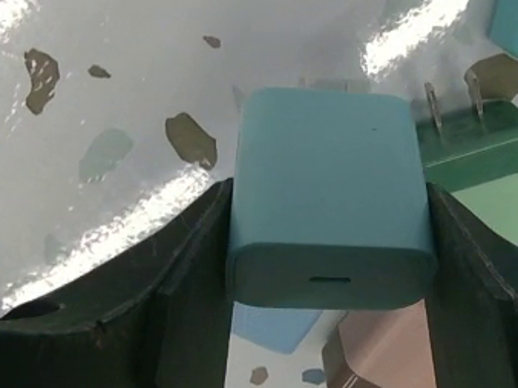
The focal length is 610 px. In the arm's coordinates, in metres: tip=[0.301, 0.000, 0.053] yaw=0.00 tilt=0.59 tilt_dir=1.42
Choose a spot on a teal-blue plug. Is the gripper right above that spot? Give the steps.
Teal-blue plug: at (328, 195)
Spot straight below the gripper: (331, 200)
Error right in the picture ≈ -0.003 m
Error up in the picture ≈ 0.011 m
Picture right, in the arm's axes = (cos(yaw), sin(yaw)) = (cos(0.00), sin(0.00)) = (1.000, 0.000)
Picture up, in the arm's axes = (-sin(yaw), cos(yaw)) = (0.000, 1.000)
Move = error right × picture right + error up × picture up = -0.003 × (1.000, 0.000) + 0.011 × (0.000, 1.000) = (-0.003, 0.011) m
Target = tip + move = (0.301, 0.000) + (-0.003, 0.011) = (0.298, 0.011) m
Distance to move = √((-0.003)² + 0.011²) = 0.011 m
Lined up (within 0.02 m)? 0.011 < 0.02, so yes
